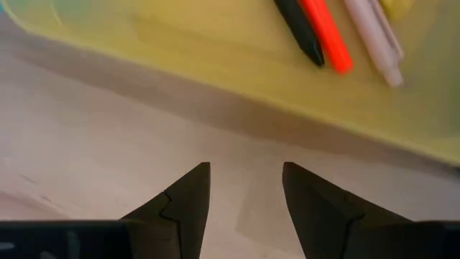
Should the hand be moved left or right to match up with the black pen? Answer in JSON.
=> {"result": "right"}
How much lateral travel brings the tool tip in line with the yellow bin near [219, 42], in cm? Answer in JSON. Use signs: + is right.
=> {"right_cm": -1.7}
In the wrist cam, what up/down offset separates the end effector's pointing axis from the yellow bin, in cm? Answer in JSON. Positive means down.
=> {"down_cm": -5.6}
